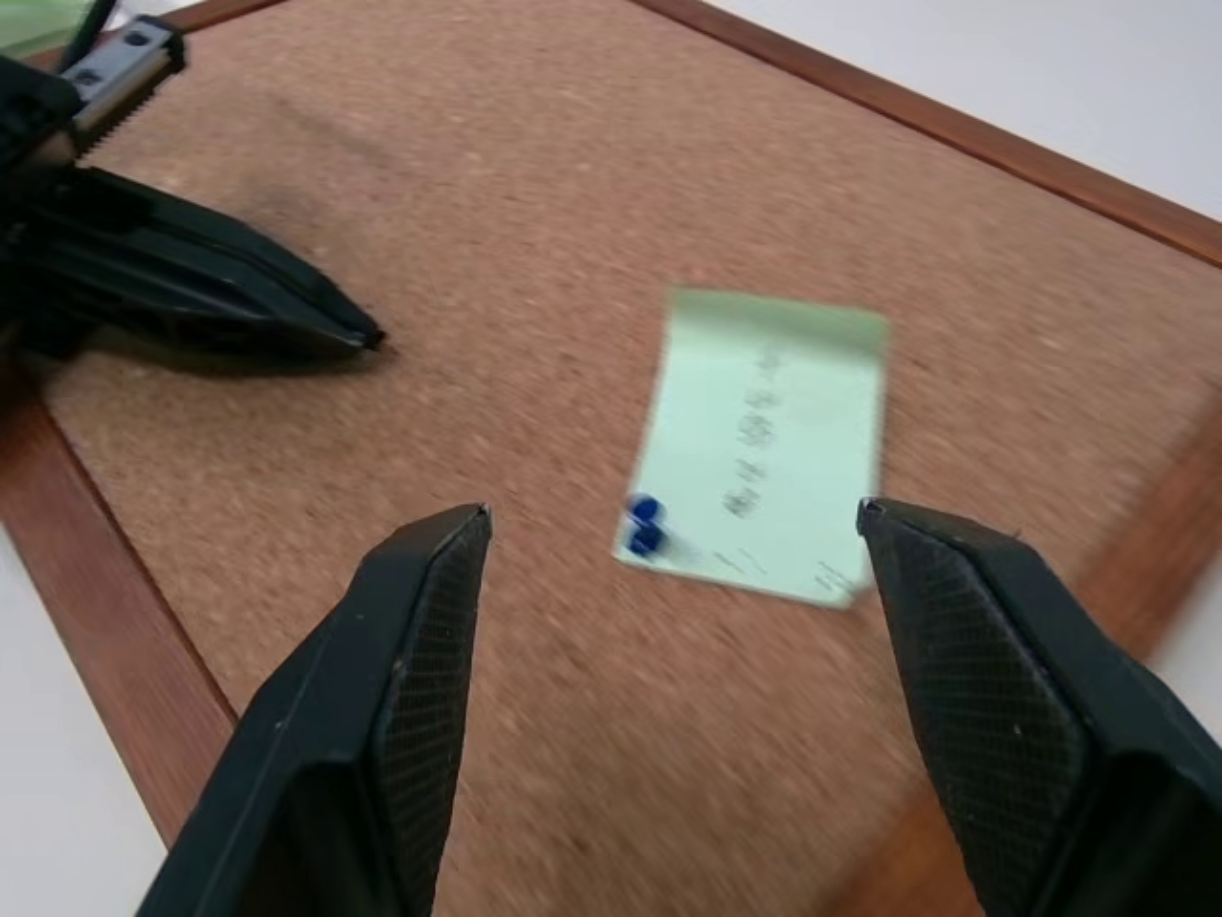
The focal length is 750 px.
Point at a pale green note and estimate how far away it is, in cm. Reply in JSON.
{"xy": [757, 459], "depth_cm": 18.4}
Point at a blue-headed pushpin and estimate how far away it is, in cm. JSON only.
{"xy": [646, 535], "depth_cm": 16.8}
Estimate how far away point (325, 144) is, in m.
0.273
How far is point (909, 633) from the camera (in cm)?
9.2
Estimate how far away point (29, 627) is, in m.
0.167
